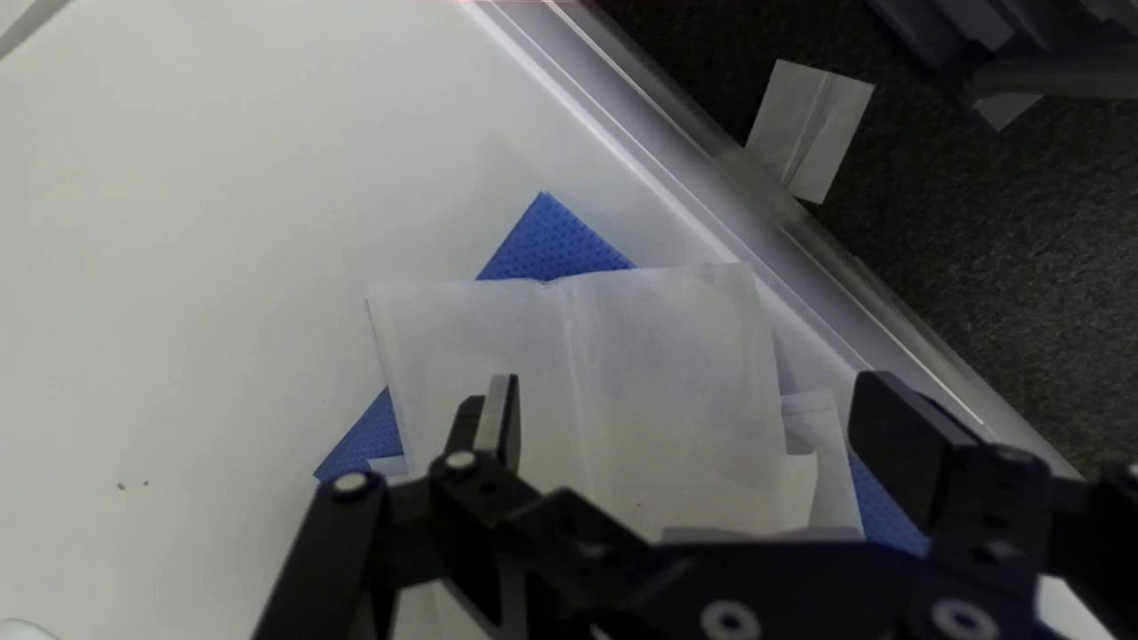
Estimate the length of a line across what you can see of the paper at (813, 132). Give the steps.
Physical size ≈ 15.4 cm
Opposite edges: (758, 112), (847, 145)
Apparent size = √((847 − 758)² + (145 − 112)²) = 95 px
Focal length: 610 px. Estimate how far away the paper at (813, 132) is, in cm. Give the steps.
Depth = focal length × physical size ÷ apparent size = 610 × 15.4 ÷ 95 = 98.9 cm
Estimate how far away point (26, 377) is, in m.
0.321
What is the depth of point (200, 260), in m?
0.265
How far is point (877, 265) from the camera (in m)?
1.054
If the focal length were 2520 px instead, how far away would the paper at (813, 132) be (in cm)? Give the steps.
Depth = focal length × physical size ÷ apparent size = 2520 × 15.4 ÷ 95 = 408.5 cm
